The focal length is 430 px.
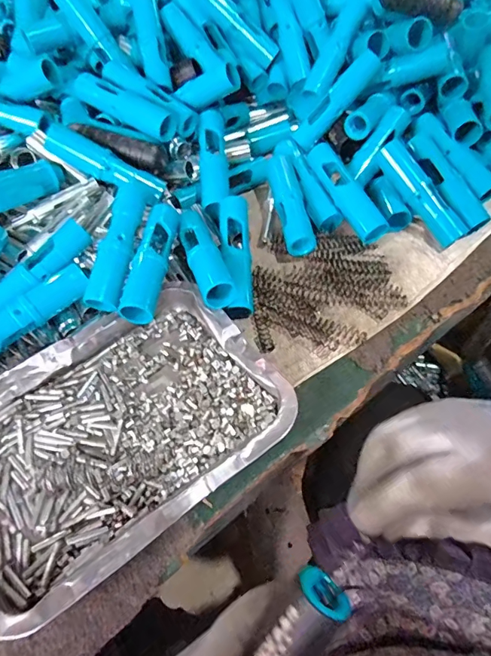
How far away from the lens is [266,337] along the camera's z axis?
39.7 cm

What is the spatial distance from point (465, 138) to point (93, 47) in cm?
43.5

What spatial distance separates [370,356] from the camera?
38.4 cm

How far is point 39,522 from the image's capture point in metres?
0.312

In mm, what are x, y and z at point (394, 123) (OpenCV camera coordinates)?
(165, -227, 477)

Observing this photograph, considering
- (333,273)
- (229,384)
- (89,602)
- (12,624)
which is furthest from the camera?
(333,273)

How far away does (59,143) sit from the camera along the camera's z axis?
0.429m

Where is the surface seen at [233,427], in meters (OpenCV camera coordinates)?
(-0.010, 0.078, 0.337)

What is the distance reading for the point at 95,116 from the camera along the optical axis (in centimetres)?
48.1

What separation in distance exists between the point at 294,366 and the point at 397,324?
0.350 feet

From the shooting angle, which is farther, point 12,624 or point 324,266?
point 324,266

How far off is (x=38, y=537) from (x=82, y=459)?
0.059 metres

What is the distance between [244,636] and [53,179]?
1.371ft

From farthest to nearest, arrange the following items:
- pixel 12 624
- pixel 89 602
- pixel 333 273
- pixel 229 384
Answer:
1. pixel 333 273
2. pixel 229 384
3. pixel 89 602
4. pixel 12 624

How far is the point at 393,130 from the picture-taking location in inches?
18.76

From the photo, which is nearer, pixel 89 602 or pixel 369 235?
pixel 89 602

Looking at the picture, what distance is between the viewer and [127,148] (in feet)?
1.487

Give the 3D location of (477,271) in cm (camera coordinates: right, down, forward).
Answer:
(23.3, -5.7, 43.2)

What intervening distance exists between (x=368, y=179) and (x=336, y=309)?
166 mm

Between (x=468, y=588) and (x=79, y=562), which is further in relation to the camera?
(x=468, y=588)

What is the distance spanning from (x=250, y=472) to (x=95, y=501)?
11.8 centimetres

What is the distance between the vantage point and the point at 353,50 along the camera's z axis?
20.55 inches

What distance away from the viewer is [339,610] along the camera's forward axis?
222 millimetres
